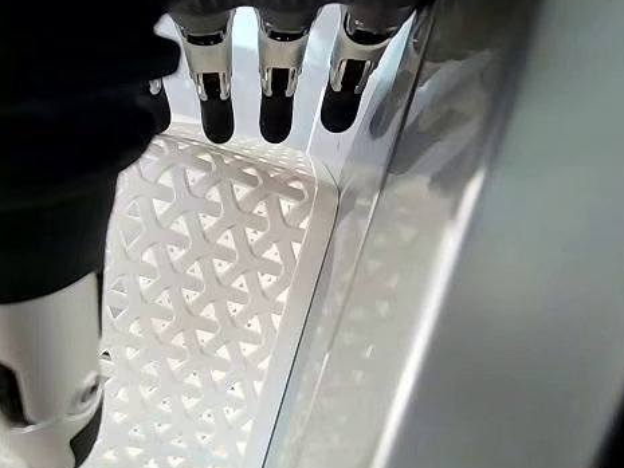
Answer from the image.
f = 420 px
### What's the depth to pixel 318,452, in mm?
Close to 176 millimeters.

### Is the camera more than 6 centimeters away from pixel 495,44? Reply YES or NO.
YES

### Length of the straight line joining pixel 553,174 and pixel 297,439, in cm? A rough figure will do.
16 centimeters

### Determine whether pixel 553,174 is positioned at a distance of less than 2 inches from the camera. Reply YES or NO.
NO

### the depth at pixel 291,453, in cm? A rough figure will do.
Roughly 20 centimeters.

